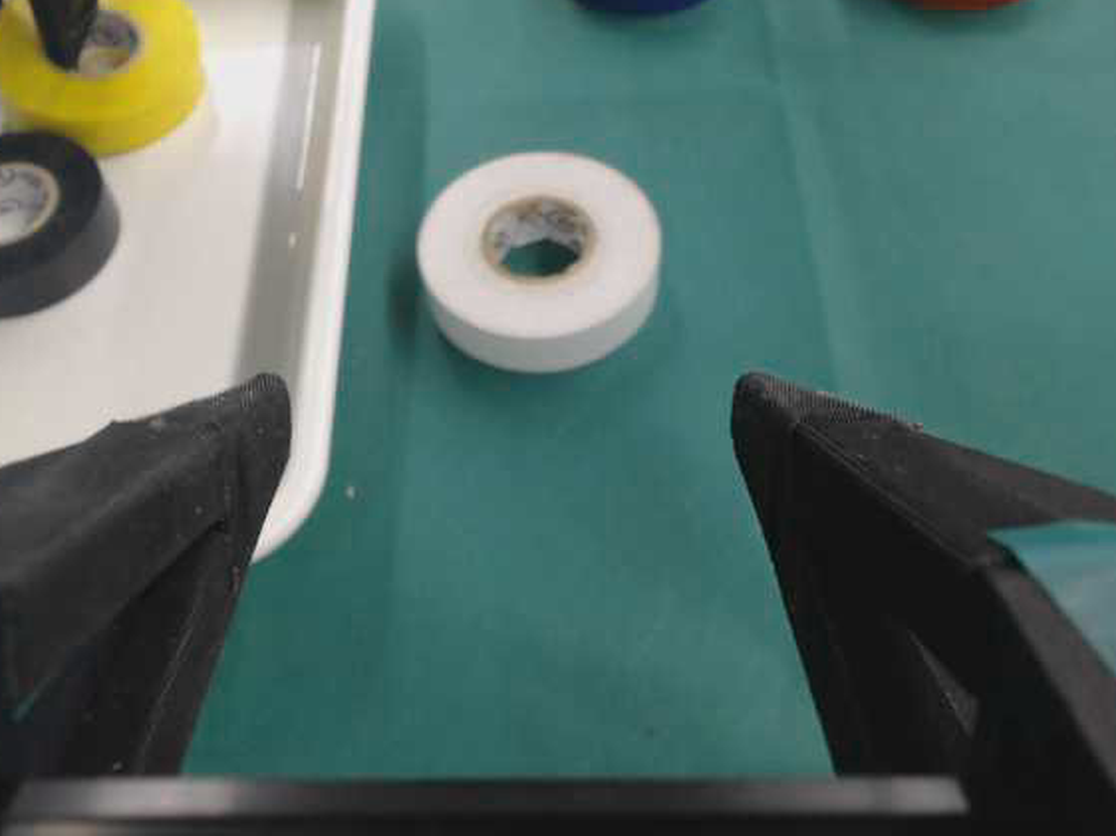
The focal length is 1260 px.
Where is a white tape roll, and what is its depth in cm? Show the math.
Location: (560, 320)
Edge pixels: (419, 263), (658, 263)
Size in the image = 658 - 419 = 239 px
True size ~ 7.3 cm
Distance = focal length * true size / size in the image = 1260 * 7.3 / 239 = 38.5 cm
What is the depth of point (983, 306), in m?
0.392
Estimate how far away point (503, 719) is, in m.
0.326
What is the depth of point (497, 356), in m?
0.385
